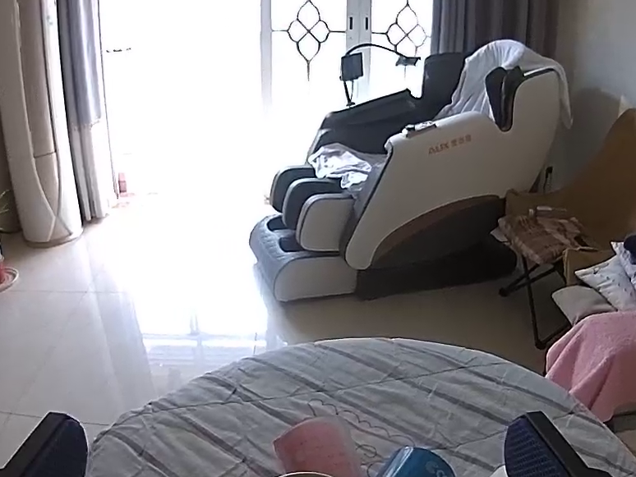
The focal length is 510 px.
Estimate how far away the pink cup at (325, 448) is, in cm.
43.4
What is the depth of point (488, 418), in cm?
49.9
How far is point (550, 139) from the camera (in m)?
1.978
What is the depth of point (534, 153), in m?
1.961
